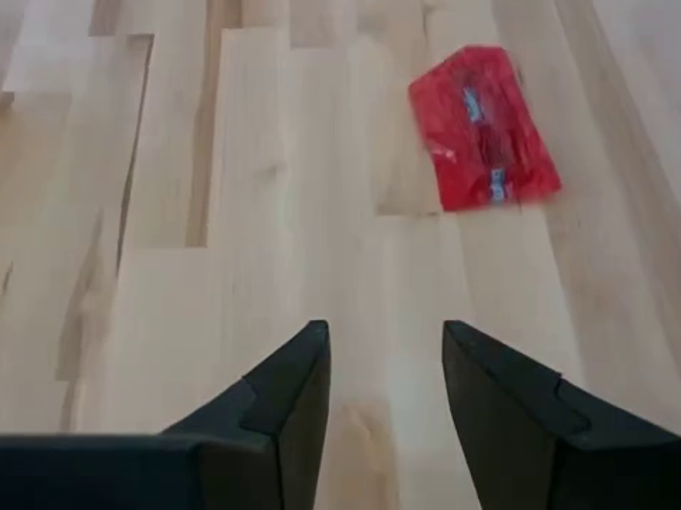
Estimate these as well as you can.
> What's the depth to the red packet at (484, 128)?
0.256 m.
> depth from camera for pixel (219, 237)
0.238 m.
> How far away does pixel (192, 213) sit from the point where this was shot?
0.244 m.
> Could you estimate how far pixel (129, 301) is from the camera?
0.224 m.
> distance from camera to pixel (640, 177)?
0.250 m.
